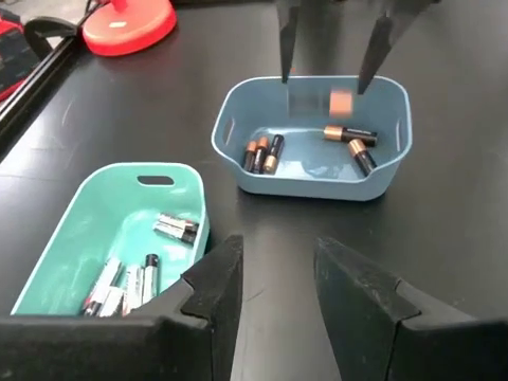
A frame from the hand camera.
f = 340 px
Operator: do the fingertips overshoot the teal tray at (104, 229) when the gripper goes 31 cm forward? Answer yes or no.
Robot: Yes
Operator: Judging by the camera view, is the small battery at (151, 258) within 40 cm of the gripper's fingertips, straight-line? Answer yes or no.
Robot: Yes
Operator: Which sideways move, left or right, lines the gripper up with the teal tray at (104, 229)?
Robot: Left
